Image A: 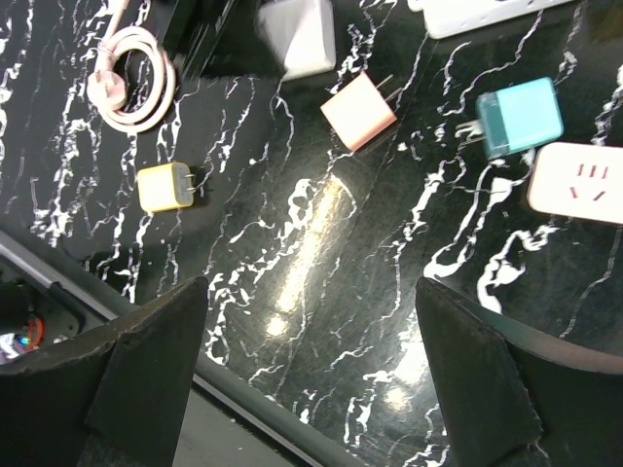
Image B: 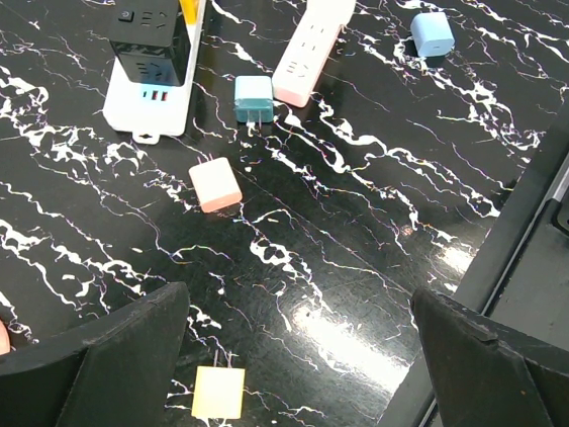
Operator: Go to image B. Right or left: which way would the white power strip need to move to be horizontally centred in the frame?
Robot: right
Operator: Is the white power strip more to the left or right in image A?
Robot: right
